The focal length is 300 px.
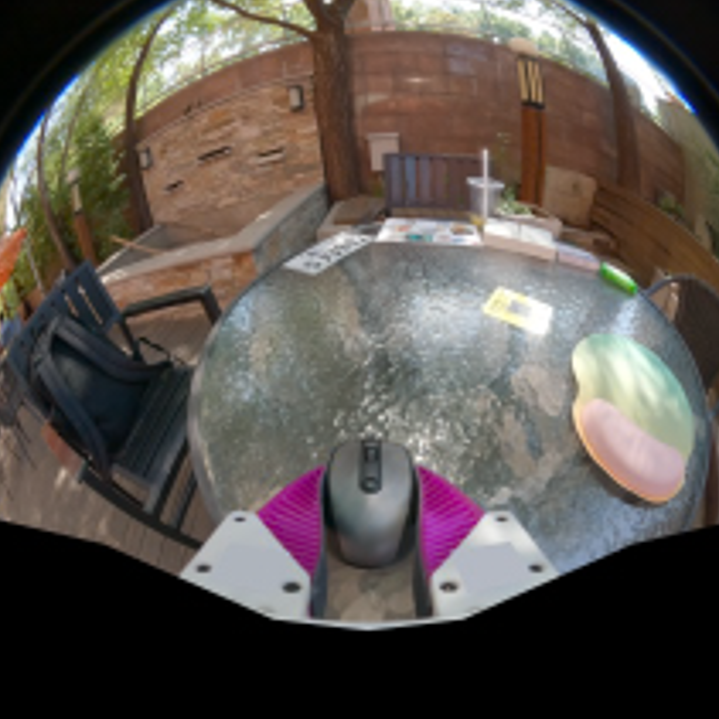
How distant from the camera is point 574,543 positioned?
142mm

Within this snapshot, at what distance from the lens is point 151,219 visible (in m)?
3.160

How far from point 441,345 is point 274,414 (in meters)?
0.189

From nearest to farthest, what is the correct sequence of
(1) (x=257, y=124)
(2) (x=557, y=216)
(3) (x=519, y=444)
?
(3) (x=519, y=444)
(1) (x=257, y=124)
(2) (x=557, y=216)

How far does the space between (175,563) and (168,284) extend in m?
1.753

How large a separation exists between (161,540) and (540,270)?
1.393 m

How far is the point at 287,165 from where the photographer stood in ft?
8.857

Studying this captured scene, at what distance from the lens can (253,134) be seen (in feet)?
7.957

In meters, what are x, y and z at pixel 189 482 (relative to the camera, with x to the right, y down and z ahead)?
(-0.442, 0.314, 0.627)

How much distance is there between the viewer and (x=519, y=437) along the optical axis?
0.731ft

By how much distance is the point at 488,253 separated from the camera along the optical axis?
1.611 feet

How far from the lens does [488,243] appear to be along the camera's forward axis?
0.510 m

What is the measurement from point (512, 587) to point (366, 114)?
3618mm

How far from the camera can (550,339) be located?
0.310 m

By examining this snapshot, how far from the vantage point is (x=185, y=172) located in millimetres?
2706

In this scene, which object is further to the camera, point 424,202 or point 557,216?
point 557,216

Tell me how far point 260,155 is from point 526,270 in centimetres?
335.3

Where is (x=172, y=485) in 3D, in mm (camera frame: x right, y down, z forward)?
(-436, 290, 540)

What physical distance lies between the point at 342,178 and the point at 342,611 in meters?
3.279

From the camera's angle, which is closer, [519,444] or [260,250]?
[519,444]

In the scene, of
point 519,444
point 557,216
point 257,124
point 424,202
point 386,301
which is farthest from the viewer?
point 557,216

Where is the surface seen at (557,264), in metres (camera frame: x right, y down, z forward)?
(0.378, -0.184, 0.458)

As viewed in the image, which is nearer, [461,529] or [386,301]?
[461,529]
